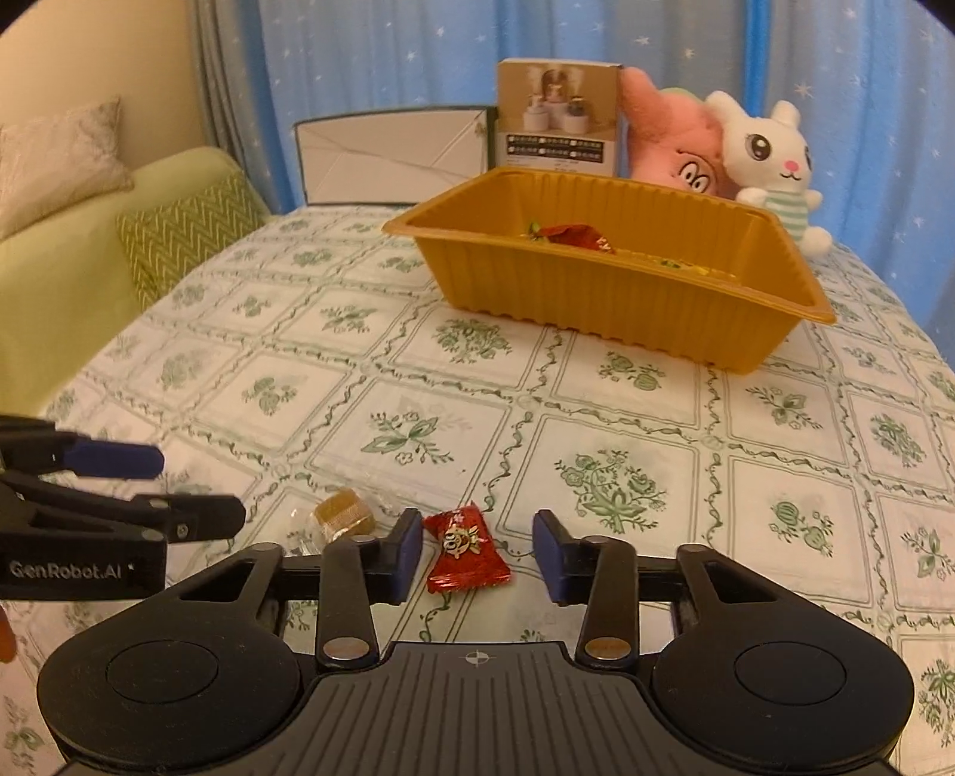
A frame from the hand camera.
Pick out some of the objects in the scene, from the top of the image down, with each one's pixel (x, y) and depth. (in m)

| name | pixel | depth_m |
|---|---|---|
| brown cardboard box | [560, 115] | 0.398 |
| pink plush toy | [674, 140] | 0.384 |
| white bunny plush toy | [769, 157] | 0.321 |
| red candy wrapper | [580, 236] | 0.292 |
| green patterned pillow | [162, 245] | 0.876 |
| orange plastic basket | [721, 283] | 0.196 |
| clear wrapped yellow candy | [344, 513] | 0.178 |
| red candy wrapper | [468, 558] | 0.159 |

